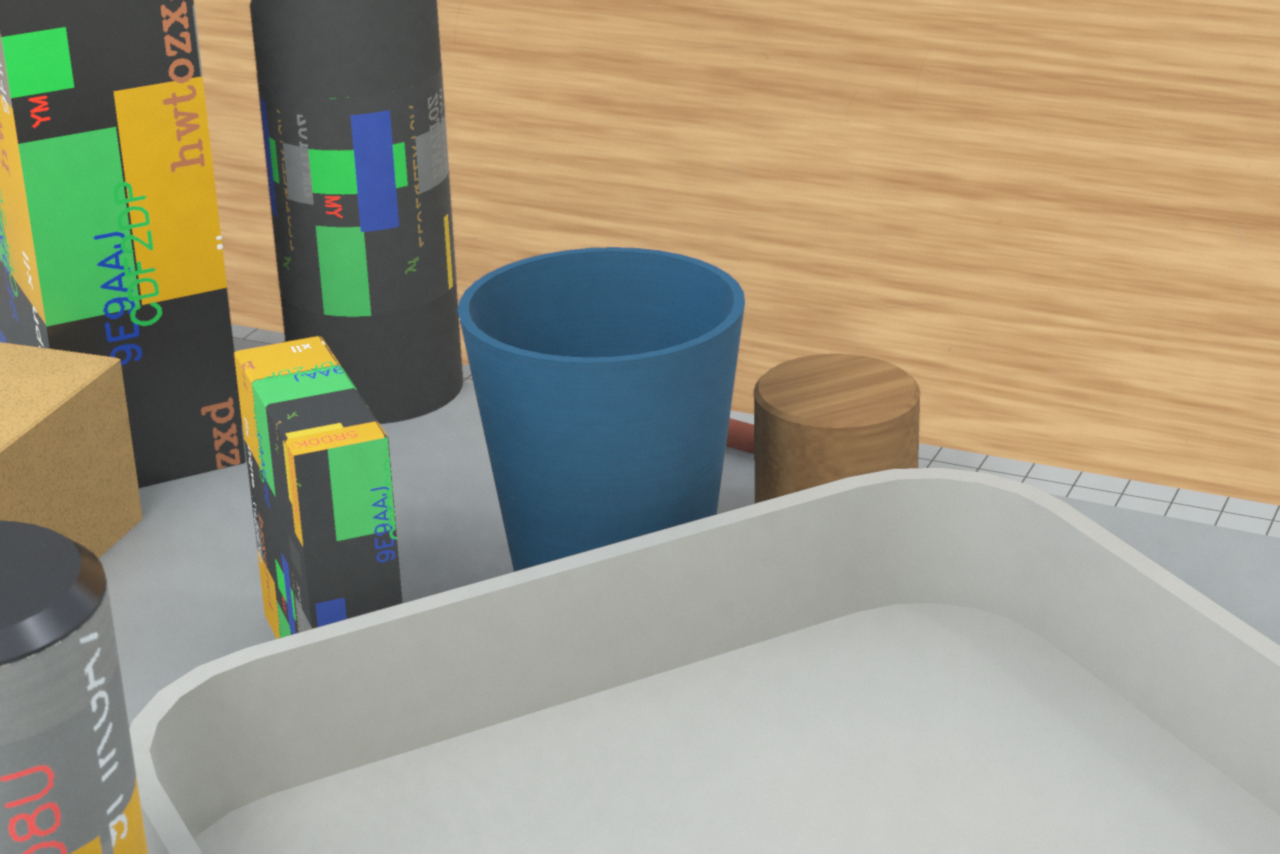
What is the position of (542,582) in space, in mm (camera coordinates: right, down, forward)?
(-25, 40, 611)

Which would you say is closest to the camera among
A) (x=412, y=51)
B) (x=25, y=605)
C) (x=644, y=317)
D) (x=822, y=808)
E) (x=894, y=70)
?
(x=25, y=605)

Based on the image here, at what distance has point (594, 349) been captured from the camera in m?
0.693

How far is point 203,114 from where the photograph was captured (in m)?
0.714

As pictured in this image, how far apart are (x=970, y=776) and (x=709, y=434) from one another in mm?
120

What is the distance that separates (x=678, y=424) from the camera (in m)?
0.634

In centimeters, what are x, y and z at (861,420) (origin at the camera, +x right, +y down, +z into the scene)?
(6.3, -0.2, 67.4)

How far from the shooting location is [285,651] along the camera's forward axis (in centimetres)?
58.2

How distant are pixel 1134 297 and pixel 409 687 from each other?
58.9cm

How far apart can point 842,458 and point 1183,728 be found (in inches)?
5.09

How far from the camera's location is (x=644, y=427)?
62.9cm

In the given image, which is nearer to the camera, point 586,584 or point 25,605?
point 25,605

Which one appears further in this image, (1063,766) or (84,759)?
(1063,766)

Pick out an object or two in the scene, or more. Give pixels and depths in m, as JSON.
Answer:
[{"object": "box", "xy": [316, 488], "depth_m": 0.593}]

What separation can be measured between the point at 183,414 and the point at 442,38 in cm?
49.2

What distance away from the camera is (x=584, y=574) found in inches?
24.27

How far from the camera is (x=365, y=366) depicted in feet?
2.564

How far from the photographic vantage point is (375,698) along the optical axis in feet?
1.969
